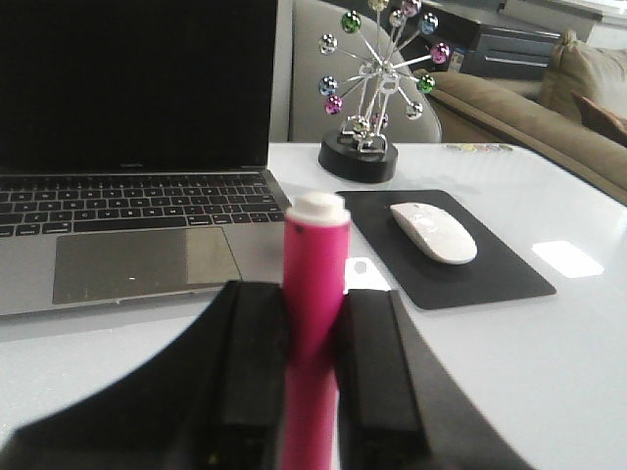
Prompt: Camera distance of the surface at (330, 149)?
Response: 24.6 in

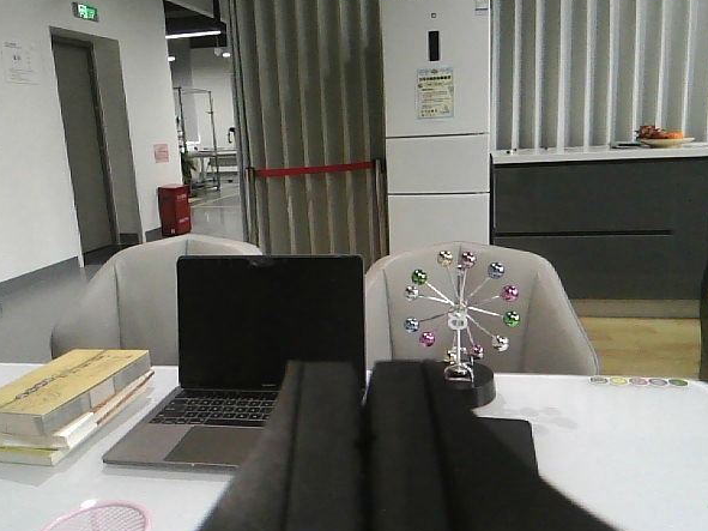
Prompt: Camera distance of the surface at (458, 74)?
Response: 126.5 in

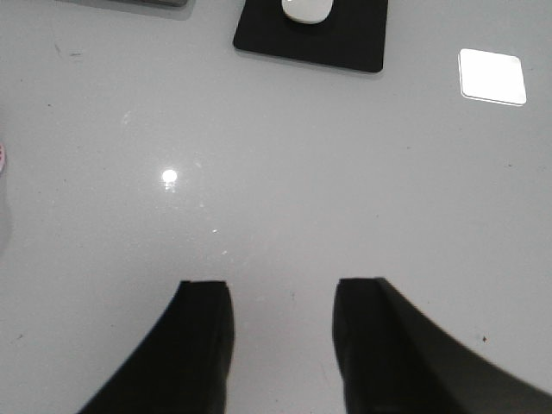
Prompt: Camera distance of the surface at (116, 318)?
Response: 12.5 in

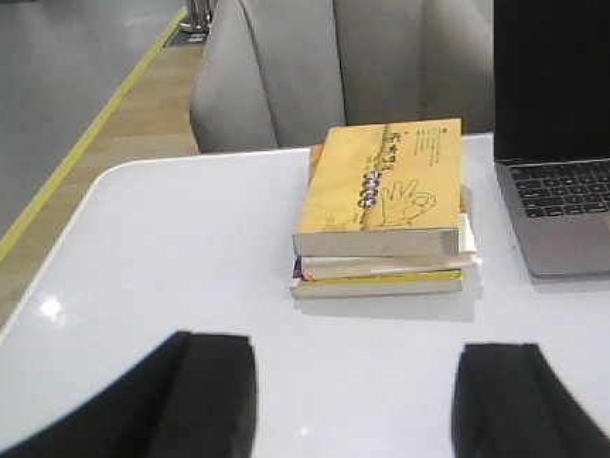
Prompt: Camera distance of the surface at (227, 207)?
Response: 30.8 in

